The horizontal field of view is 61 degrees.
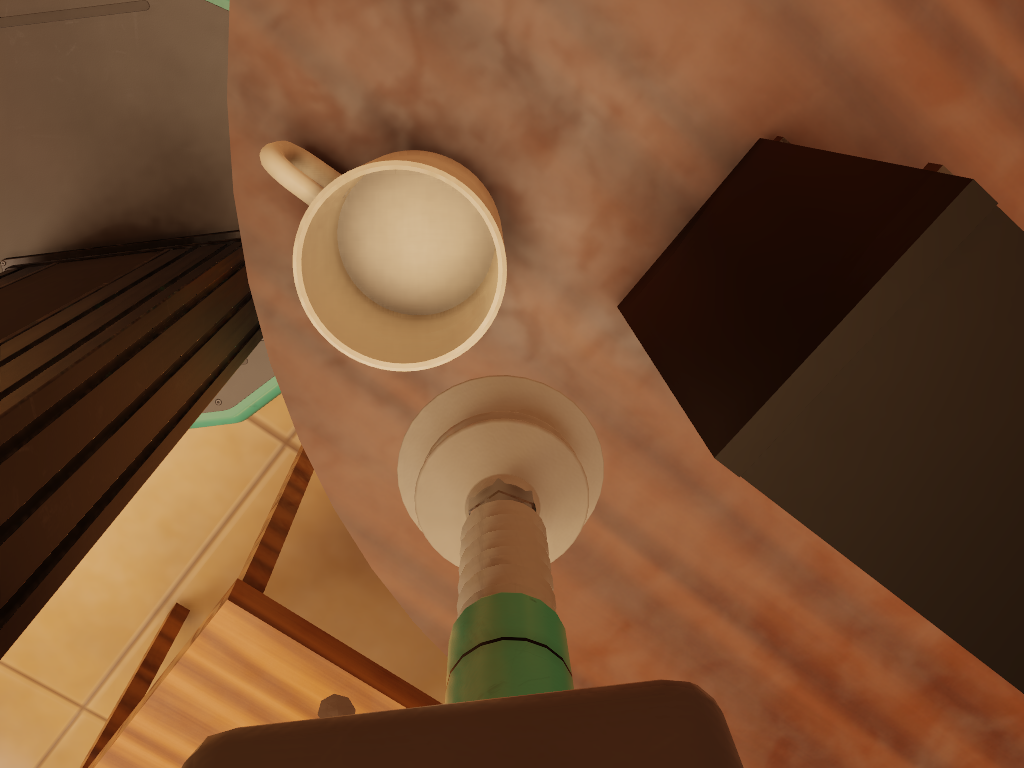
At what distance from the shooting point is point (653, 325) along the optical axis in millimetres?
433

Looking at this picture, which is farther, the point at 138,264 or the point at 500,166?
the point at 138,264

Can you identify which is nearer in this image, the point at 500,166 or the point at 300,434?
the point at 500,166

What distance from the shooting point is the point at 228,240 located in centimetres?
97.8

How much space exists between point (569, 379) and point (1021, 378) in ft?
0.86

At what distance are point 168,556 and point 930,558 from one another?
1.31 m

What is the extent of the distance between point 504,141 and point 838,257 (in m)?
0.22

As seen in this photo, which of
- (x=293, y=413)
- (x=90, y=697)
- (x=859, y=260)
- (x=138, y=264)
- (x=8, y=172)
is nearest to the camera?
(x=859, y=260)

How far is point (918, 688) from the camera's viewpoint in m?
0.61

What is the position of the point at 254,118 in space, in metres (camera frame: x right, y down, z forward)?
(-0.139, -0.143, 0.470)

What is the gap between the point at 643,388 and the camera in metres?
0.53

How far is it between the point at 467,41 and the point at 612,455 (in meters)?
0.25

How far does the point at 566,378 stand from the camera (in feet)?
1.71

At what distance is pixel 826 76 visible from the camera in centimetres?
46.7

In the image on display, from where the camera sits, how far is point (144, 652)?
1.46 m

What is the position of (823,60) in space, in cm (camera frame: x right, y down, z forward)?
(16.6, -17.3, 46.5)

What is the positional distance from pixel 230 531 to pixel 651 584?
3.246 ft

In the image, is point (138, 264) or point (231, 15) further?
point (138, 264)

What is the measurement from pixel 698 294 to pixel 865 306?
0.13 m

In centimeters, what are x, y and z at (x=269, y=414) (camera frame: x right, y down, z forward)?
(-37.1, 4.7, 133.1)

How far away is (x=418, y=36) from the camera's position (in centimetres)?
45.8

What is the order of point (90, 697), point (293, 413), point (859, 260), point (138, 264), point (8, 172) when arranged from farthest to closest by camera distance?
point (90, 697), point (8, 172), point (138, 264), point (293, 413), point (859, 260)

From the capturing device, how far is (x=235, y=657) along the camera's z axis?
0.89 m
